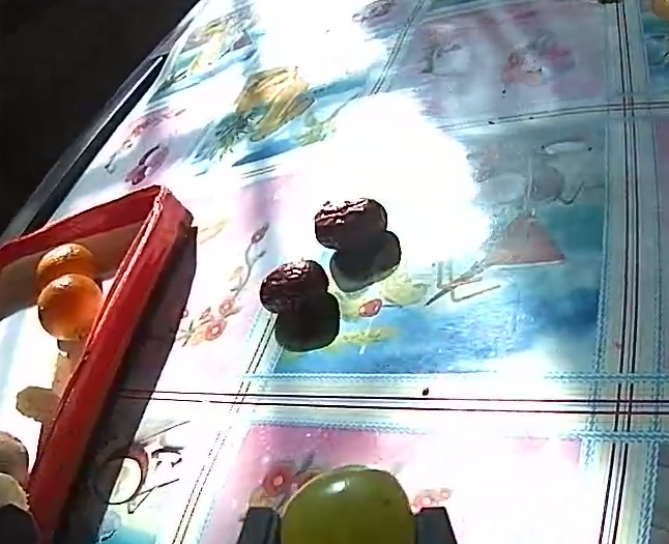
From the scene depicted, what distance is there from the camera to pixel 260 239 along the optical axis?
12.32 inches

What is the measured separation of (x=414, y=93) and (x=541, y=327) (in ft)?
0.603

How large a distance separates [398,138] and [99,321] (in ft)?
0.552

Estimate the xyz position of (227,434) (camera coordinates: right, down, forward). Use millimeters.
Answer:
(-41, 61, 233)

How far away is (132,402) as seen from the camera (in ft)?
0.901

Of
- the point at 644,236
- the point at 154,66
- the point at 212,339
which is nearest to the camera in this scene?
the point at 644,236

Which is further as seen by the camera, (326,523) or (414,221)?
(414,221)

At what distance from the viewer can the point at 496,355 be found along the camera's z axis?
0.201m

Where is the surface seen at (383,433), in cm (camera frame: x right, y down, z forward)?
(1.6, 5.2, 20.1)

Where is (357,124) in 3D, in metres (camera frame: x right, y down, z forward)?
(0.012, -0.081, 0.343)

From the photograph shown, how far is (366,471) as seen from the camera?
114mm

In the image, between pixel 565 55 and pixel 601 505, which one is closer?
pixel 601 505

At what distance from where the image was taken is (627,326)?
0.605 feet

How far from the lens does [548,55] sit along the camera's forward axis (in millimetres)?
310

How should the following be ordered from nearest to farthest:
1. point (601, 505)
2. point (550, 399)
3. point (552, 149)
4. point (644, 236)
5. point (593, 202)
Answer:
point (601, 505)
point (550, 399)
point (644, 236)
point (593, 202)
point (552, 149)

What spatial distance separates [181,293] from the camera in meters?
0.316

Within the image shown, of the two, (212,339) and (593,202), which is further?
(212,339)

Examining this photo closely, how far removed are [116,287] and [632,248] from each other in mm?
221

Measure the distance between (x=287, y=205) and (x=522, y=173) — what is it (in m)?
0.121

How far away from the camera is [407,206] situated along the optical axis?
0.275 meters

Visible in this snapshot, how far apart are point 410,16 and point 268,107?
0.394 feet

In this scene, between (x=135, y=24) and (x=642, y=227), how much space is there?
1.660m

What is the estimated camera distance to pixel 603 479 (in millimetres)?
156
